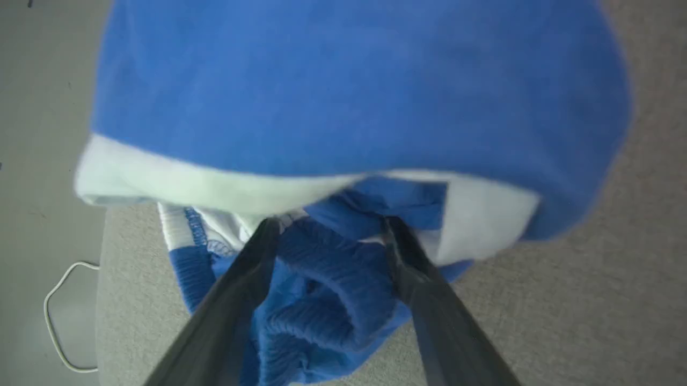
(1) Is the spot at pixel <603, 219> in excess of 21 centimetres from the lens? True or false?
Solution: false
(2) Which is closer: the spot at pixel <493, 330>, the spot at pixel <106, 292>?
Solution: the spot at pixel <493, 330>
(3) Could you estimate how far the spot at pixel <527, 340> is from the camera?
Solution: 10.8 centimetres
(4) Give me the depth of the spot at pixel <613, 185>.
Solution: 10.3 centimetres
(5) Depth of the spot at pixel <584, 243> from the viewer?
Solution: 10.4 centimetres
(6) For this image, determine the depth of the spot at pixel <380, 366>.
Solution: 12.4 centimetres
